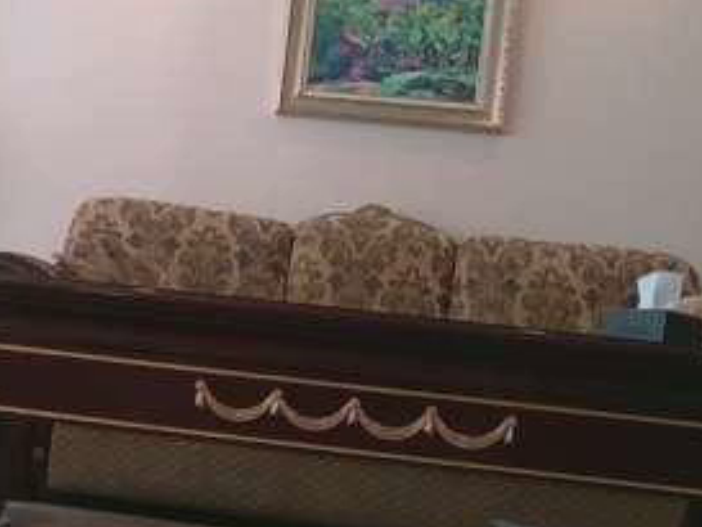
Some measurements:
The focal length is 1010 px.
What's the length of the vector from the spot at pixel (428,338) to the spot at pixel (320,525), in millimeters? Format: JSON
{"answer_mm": 1300}
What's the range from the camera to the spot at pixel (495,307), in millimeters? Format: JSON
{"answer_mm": 3151}
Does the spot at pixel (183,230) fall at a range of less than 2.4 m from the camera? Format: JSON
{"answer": false}
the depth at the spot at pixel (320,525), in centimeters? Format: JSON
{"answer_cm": 257.3}
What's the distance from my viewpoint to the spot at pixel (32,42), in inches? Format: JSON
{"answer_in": 143.8}
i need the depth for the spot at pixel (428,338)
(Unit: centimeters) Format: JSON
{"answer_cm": 141.9}
